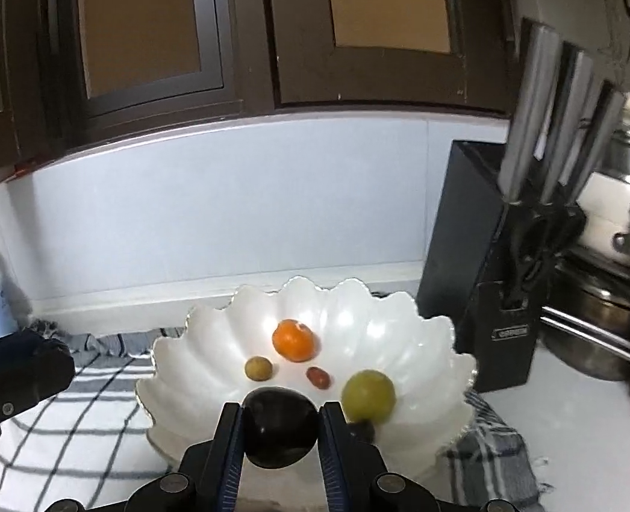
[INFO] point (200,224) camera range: 44 cm
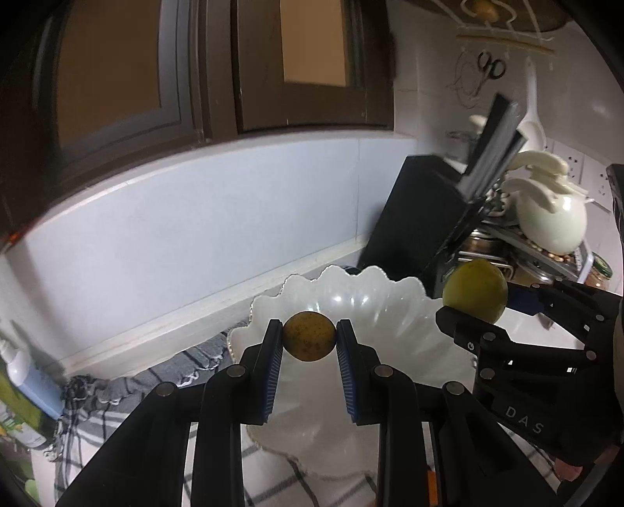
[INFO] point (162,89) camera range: 26 cm
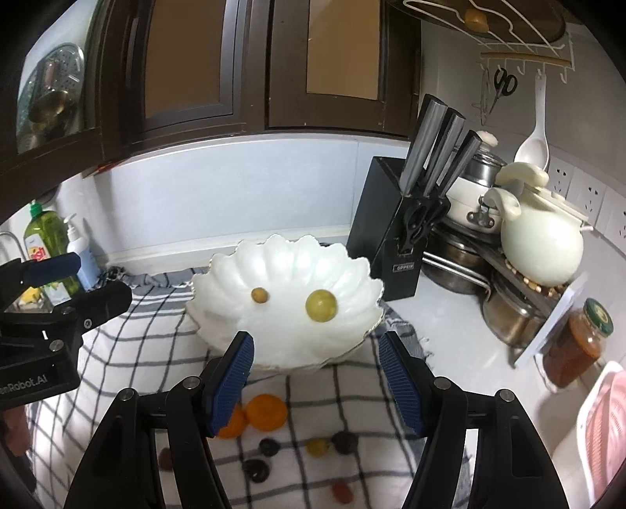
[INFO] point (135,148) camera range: 39 cm
